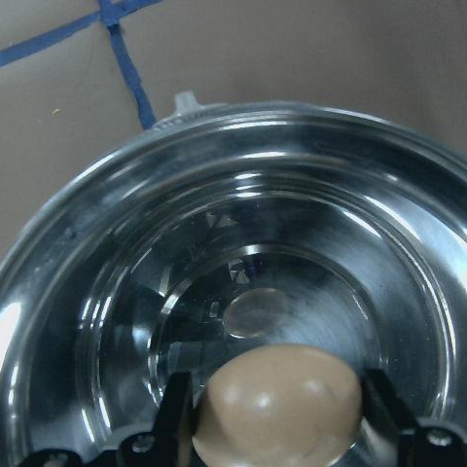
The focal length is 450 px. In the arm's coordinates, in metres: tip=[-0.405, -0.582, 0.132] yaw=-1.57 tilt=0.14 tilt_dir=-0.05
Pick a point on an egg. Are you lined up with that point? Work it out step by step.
Egg: at (279, 406)
Where the gripper would land: (275, 396)
Offset right in the picture ≈ 0.000 m
Offset up in the picture ≈ 0.004 m
Picture right, in the arm's axes = (cos(yaw), sin(yaw)) = (cos(-1.57), sin(-1.57)) = (0.001, -1.000)
Picture up, in the arm's axes = (-sin(yaw), cos(yaw)) = (1.000, 0.001)
Move = offset right × picture right + offset up × picture up = 0.000 × (0.001, -1.000) + 0.004 × (1.000, 0.001) = (0.004, 0.000) m
Target = tip + move = (-0.405, -0.582) + (0.004, 0.000) = (-0.401, -0.582) m
Length of the move = √(0.004² + 0.000²) = 0.004 m
Lined up (within 0.02 m)? 0.004 < 0.02, so yes
